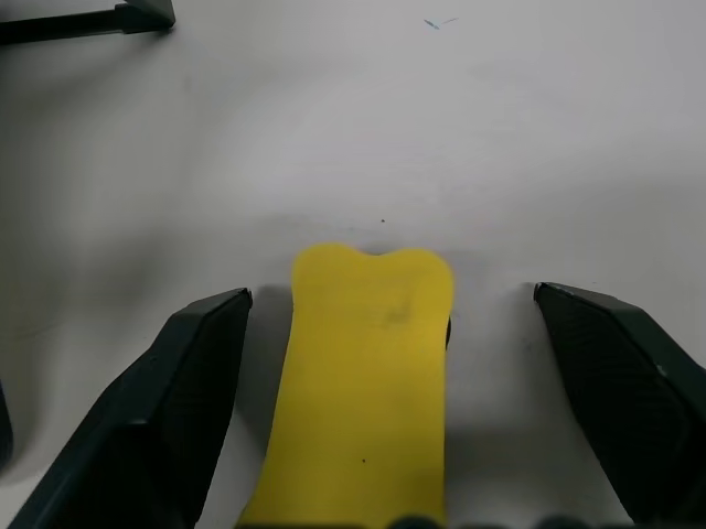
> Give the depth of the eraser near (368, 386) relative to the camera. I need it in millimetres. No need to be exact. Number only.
78
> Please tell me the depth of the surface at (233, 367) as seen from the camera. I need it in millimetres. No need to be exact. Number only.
85
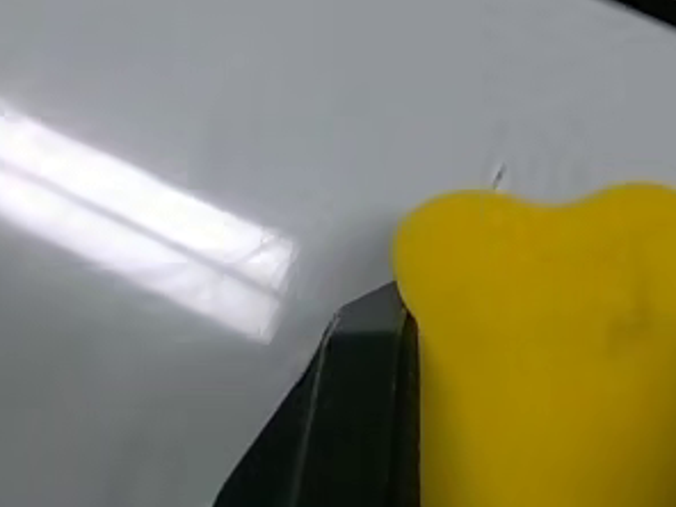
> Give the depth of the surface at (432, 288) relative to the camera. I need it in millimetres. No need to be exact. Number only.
89
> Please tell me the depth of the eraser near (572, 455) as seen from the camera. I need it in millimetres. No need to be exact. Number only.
81
